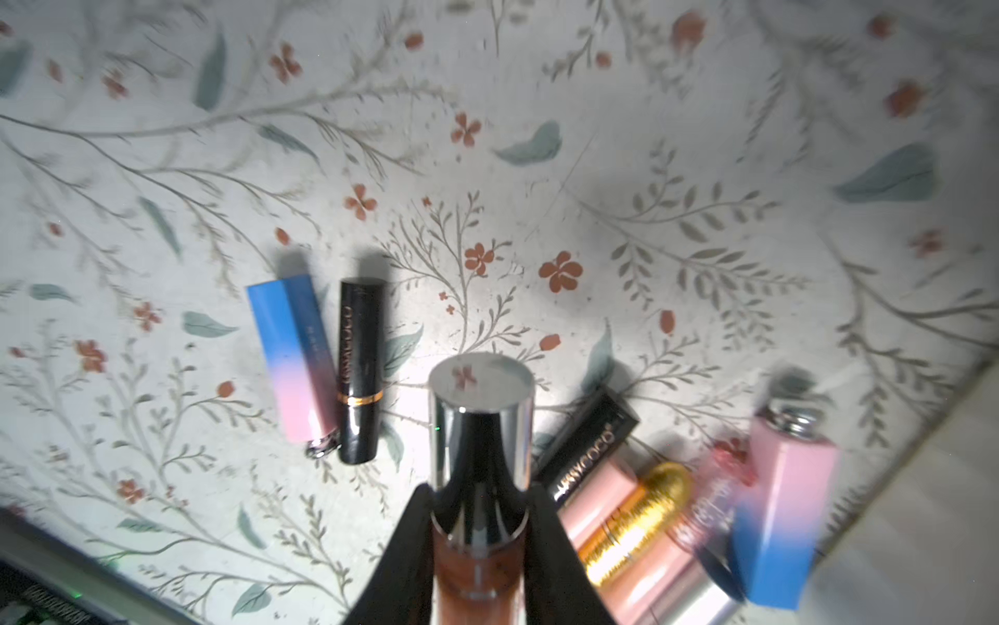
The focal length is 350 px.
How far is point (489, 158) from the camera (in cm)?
14.0
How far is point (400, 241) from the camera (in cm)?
15.1
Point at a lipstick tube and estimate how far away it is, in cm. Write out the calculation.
Location: (362, 291)
Edge pixels: (357, 464), (363, 278)
Size in the image = sqrt((363 - 357)^2 + (464 - 278)^2) = 186 px
Actual size ≈ 7.6 cm
Distance from the camera = focal length * actual size / size in the image = 350 * 7.6 / 186 = 14.3 cm
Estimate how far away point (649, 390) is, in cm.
14.8
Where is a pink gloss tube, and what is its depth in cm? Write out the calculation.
Location: (612, 483)
Edge pixels: (581, 488), (609, 514)
Size in the image = sqrt((609 - 581)^2 + (514 - 488)^2) = 38 px
Actual size ≈ 1.7 cm
Distance from the camera = focal length * actual size / size in the image = 350 * 1.7 / 38 = 15.7 cm
